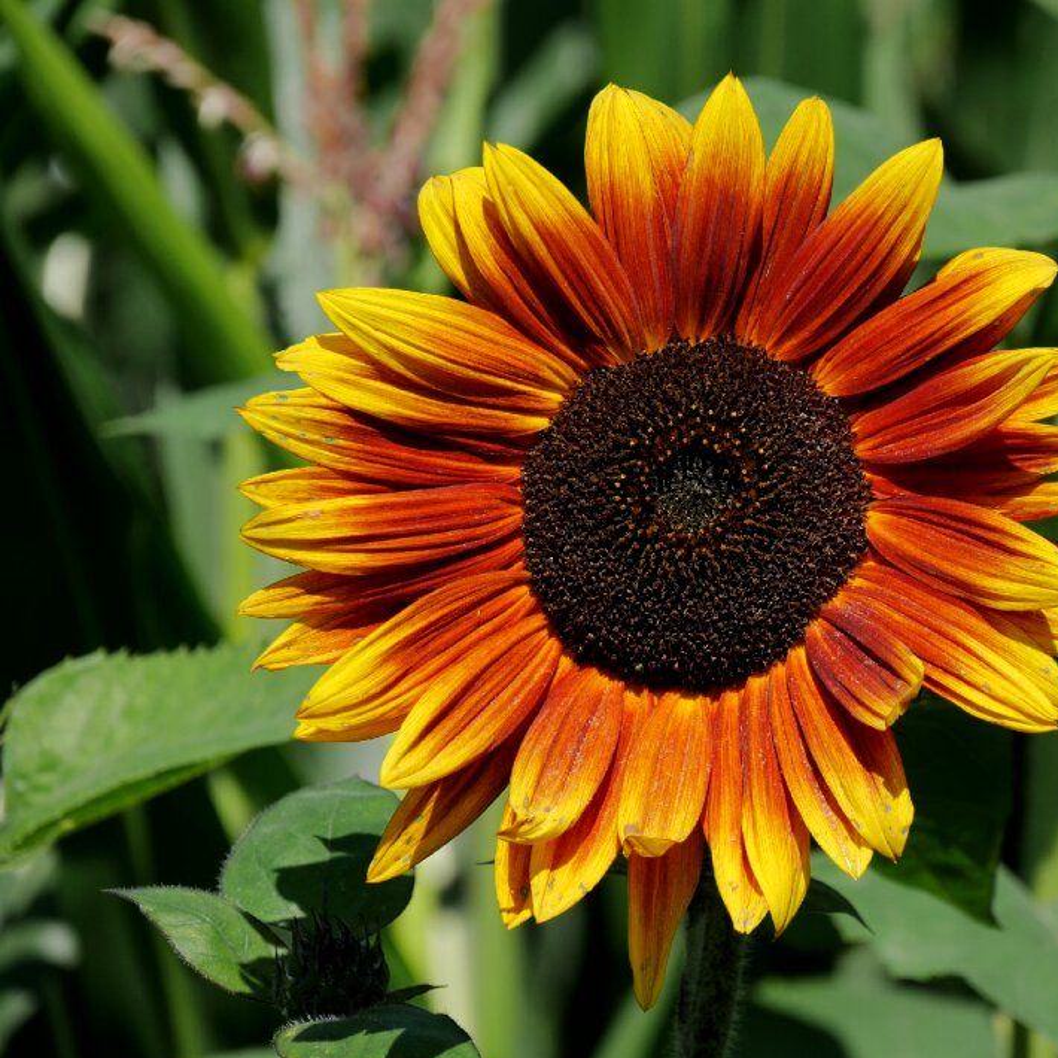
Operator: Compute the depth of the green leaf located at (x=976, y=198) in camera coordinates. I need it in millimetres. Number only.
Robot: 529
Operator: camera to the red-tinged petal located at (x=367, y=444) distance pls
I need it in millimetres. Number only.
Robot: 450
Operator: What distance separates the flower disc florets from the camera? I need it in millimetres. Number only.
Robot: 466
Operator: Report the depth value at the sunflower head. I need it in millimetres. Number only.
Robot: 467
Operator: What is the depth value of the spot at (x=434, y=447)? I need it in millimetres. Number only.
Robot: 460
